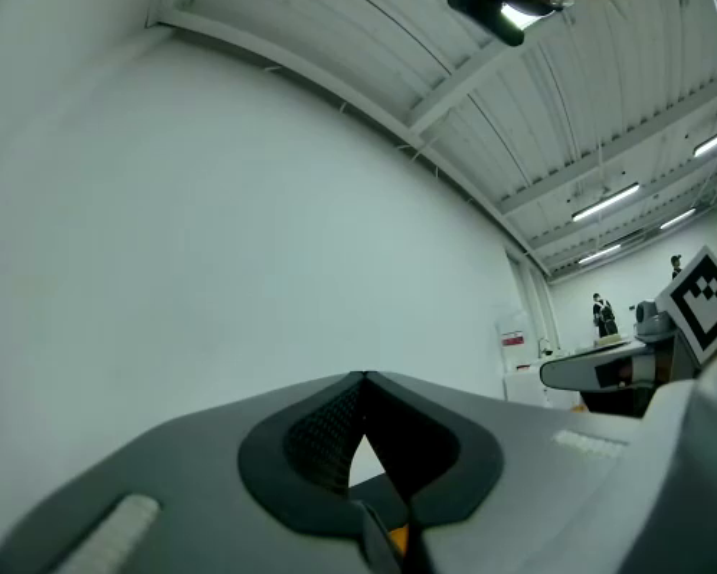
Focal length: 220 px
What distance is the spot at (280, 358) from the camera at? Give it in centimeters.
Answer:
61.1 cm
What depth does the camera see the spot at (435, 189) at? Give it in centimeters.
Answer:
171.8 cm
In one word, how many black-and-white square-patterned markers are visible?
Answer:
One
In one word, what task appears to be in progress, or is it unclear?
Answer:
Unclear
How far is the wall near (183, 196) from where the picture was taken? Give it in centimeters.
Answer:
54.6 cm
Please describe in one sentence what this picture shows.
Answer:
A wide-angle view tilted upward shows the grey and black parts of a gripper in the foreground, a large blank white wall, a white beamed ceiling with bright lights, and, at the right, a black-and-white patterned marker with small dark figures behind it.
